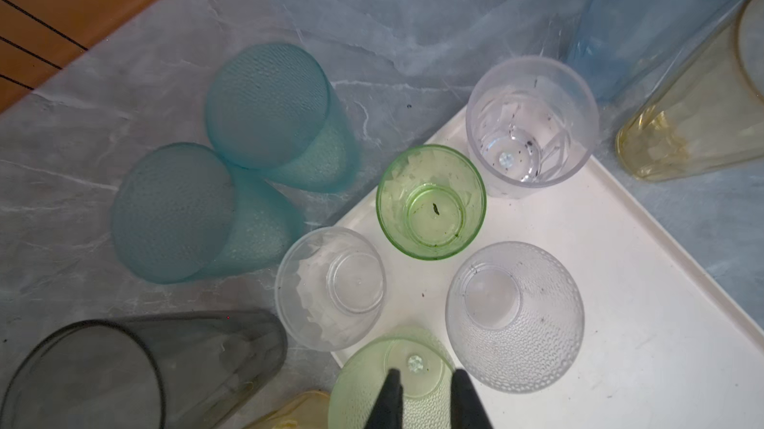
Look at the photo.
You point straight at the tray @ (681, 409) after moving 20 cm right and 16 cm down.
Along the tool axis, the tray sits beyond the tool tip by 10 cm.
